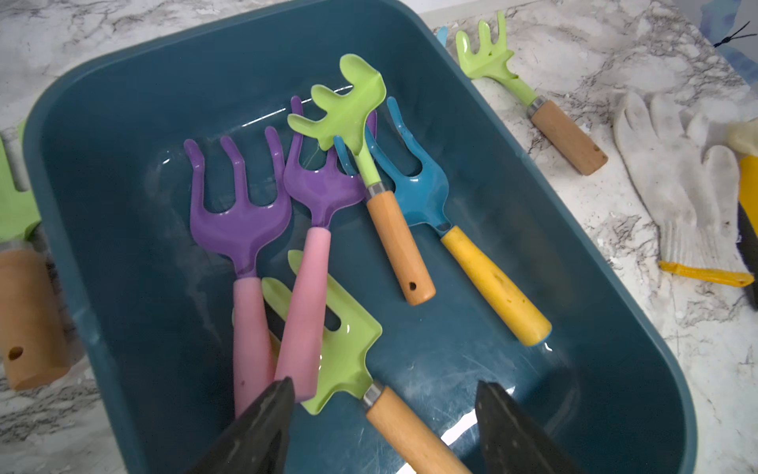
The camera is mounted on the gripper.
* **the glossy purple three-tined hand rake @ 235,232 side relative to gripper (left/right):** left
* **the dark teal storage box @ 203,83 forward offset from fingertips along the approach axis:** 15 centimetres
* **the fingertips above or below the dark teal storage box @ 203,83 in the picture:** below
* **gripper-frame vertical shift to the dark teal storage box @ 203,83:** 10 centimetres up
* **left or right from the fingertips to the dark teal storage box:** left
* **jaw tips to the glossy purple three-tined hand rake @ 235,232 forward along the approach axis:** 11 centimetres
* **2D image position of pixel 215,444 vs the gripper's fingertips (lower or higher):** lower
